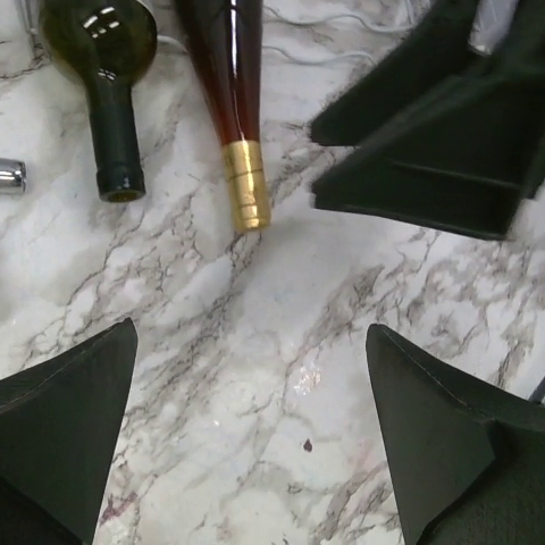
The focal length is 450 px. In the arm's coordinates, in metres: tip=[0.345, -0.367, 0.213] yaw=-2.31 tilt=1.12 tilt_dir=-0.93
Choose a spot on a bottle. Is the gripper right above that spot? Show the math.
Bottle: pixel (223, 28)
Spot straight below the gripper: (163, 355)
Error right in the image ≈ 0.020 m
Error up in the image ≈ 0.226 m
Image right, in the arm's axes = (cos(yaw), sin(yaw)) = (cos(-2.31), sin(-2.31)) = (-0.674, -0.739)
Image up, in the arm's axes = (-sin(yaw), cos(yaw)) = (0.739, -0.674)
Move = error right × image right + error up × image up = 0.020 × (-0.674, -0.739) + 0.226 × (0.739, -0.674) = (0.154, -0.167) m
Target = tip + move = (0.345, -0.367) + (0.154, -0.167) = (0.499, -0.534) m
Distance to move = √(0.154² + (-0.167)²) = 0.227 m
Lined up (within 0.02 m)? 0.227 ≥ 0.02, so no
